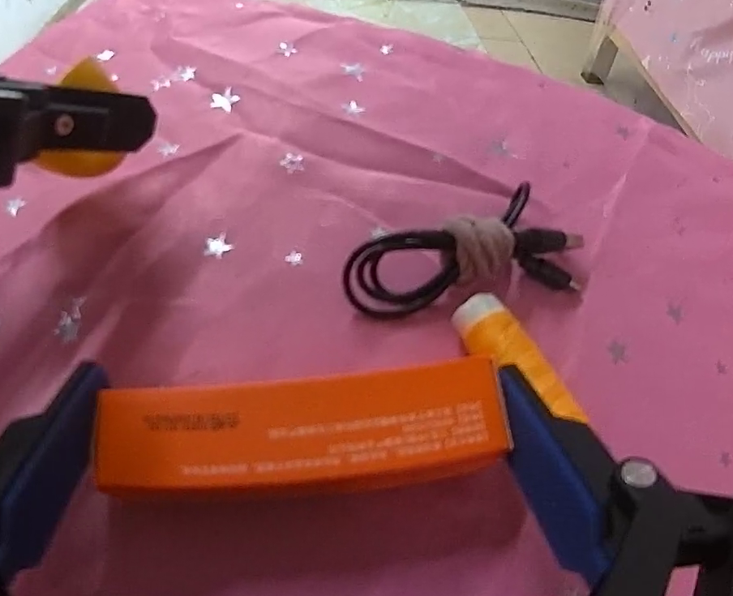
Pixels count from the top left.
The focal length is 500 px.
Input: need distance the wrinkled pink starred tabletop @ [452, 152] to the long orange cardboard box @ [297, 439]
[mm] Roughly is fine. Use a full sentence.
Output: The distance from the wrinkled pink starred tabletop @ [452, 152] to the long orange cardboard box @ [297, 439] is 132 mm.
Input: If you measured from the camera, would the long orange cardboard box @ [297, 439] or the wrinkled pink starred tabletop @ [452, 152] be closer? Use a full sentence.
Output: Of the long orange cardboard box @ [297, 439] and the wrinkled pink starred tabletop @ [452, 152], the lower depth value goes to the long orange cardboard box.
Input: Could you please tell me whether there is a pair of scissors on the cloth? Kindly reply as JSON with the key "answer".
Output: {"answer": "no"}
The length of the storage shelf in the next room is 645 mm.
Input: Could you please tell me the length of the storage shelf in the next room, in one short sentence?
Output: The storage shelf in the next room is 645 mm long.
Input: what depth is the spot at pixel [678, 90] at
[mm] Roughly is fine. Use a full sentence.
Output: Seen from the camera, the spot at pixel [678, 90] lies at a depth of 1104 mm.
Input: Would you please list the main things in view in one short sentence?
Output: In view are an orange box, a bundled black cable, a spool of yellow-orange thread, a partly hidden yellow object, gripper parts and a pink cloth with silver stars.
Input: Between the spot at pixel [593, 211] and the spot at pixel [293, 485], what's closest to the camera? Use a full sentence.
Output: Looking at the spot at pixel [593, 211] and the spot at pixel [293, 485], the camera sits closer to the spot at pixel [293, 485].
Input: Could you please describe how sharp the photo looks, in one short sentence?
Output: The photo is somewhat soft and blurry, so the small printed text is hard to read.
